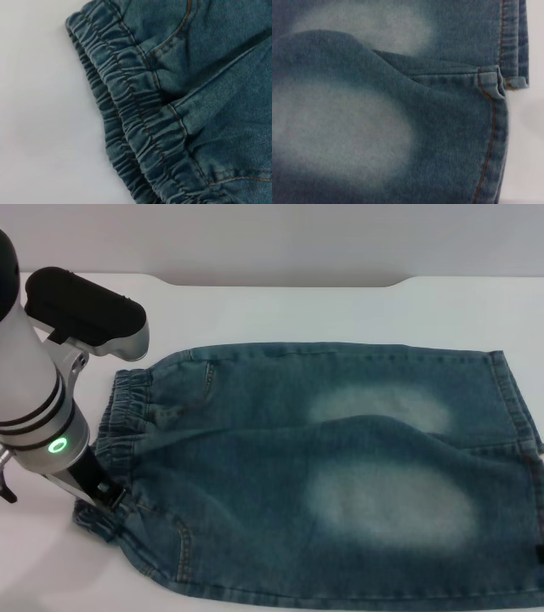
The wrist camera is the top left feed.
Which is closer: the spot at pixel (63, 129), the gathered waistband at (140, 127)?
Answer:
The closer one is the gathered waistband at (140, 127).
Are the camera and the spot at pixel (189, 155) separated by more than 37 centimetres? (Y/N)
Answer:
N
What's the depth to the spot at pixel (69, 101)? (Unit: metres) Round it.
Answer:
Somewhere near 0.23 metres.
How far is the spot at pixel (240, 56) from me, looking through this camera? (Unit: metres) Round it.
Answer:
Approximately 0.20 metres.
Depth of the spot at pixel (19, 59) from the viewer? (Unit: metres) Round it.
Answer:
Close to 0.24 metres.
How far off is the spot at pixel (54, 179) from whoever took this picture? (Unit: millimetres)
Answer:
I'd estimate 223 millimetres.
